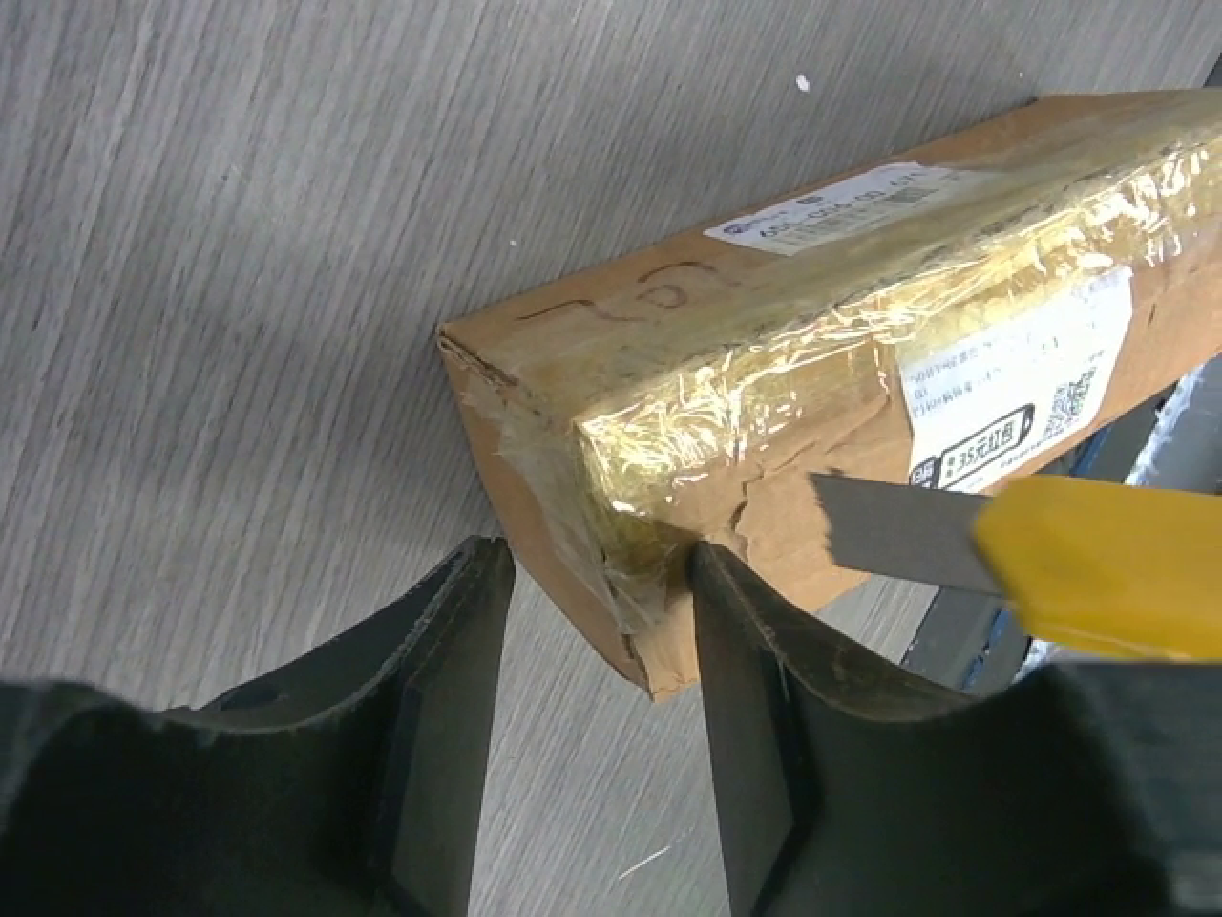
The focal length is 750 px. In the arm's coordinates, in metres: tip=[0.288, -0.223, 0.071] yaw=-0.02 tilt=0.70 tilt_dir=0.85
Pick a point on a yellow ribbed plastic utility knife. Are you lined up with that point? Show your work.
Yellow ribbed plastic utility knife: pixel (1110, 568)
Going straight down, the gripper lands at: (596, 554)
Error right in the image ≈ 0.006 m
Error up in the image ≈ 0.037 m
Image right, in the arm's axes = (cos(yaw), sin(yaw)) = (cos(-0.02), sin(-0.02)) = (1.000, -0.020)
Image up, in the arm's axes = (-sin(yaw), cos(yaw)) = (0.020, 1.000)
Move = error right × image right + error up × image up = 0.006 × (1.000, -0.020) + 0.037 × (0.020, 1.000) = (0.007, 0.037) m
Target = tip + move = (0.288, -0.223) + (0.007, 0.037) = (0.295, -0.186) m
Distance to move = √(0.007² + 0.037²) = 0.038 m
Lined up (within 0.02 m)? 0.038 ≥ 0.02, so no
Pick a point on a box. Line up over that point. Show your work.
Box: pixel (940, 314)
Going straight down, the gripper lands at: (596, 554)
Error right in the image ≈ 0.070 m
Error up in the image ≈ 0.044 m
Image right, in the arm's axes = (cos(yaw), sin(yaw)) = (cos(-0.02), sin(-0.02)) = (1.000, -0.020)
Image up, in the arm's axes = (-sin(yaw), cos(yaw)) = (0.020, 1.000)
Move = error right × image right + error up × image up = 0.070 × (1.000, -0.020) + 0.044 × (0.020, 1.000) = (0.071, 0.043) m
Target = tip + move = (0.288, -0.223) + (0.071, 0.043) = (0.359, -0.180) m
Distance to move = √(0.071² + 0.043²) = 0.083 m
Lined up before the move (within 0.02 m)? 0.083 ≥ 0.02, so no
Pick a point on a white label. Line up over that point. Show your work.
White label: pixel (995, 400)
Going straight down, the gripper lands at: (596, 554)
Error right in the image ≈ 0.093 m
Error up in the image ≈ 0.024 m
Image right, in the arm's axes = (cos(yaw), sin(yaw)) = (cos(-0.02), sin(-0.02)) = (1.000, -0.020)
Image up, in the arm's axes = (-sin(yaw), cos(yaw)) = (0.020, 1.000)
Move = error right × image right + error up × image up = 0.093 × (1.000, -0.020) + 0.024 × (0.020, 1.000) = (0.093, 0.022) m
Target = tip + move = (0.288, -0.223) + (0.093, 0.022) = (0.381, -0.201) m
Distance to move = √(0.093² + 0.022²) = 0.096 m
Lined up before the move (within 0.02 m)? 0.096 ≥ 0.02, so no
